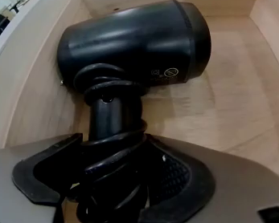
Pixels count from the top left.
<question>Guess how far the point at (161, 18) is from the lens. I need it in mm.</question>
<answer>72</answer>
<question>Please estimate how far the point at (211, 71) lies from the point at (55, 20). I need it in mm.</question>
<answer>168</answer>
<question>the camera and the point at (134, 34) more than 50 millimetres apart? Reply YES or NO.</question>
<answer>YES</answer>
